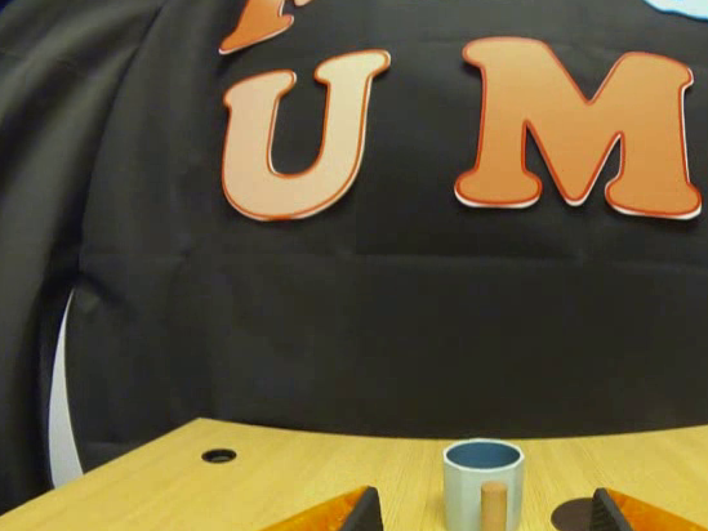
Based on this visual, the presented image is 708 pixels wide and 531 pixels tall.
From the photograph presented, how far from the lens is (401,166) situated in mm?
612

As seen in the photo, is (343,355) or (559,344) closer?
(559,344)

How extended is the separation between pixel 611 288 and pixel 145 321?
83.0 centimetres

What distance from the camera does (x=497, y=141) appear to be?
1.848 ft

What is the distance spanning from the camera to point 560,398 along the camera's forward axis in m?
0.55

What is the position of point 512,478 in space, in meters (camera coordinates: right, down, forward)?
(0.127, 0.209, 0.291)

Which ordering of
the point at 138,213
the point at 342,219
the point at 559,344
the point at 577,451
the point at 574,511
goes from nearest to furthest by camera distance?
the point at 574,511, the point at 577,451, the point at 559,344, the point at 342,219, the point at 138,213

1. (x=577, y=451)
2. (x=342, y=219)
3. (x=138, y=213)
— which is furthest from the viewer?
(x=138, y=213)

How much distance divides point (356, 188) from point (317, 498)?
495 mm

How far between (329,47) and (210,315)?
1.888ft

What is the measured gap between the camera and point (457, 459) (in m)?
0.35

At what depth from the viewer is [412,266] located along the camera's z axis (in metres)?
0.61

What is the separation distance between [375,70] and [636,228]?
0.51 m

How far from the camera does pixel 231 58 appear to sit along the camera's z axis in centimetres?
72.2

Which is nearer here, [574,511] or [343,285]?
[574,511]

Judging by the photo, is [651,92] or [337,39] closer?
[651,92]

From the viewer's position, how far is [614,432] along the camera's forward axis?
1.708ft

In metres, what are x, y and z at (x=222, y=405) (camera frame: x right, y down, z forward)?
(-0.269, 0.285, 0.729)

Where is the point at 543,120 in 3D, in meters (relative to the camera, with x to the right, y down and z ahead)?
(0.264, -0.259, 0.539)

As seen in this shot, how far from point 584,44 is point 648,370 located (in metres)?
0.63

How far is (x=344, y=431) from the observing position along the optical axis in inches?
26.00

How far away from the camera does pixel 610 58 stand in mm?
507

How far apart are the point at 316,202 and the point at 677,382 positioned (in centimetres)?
67.2
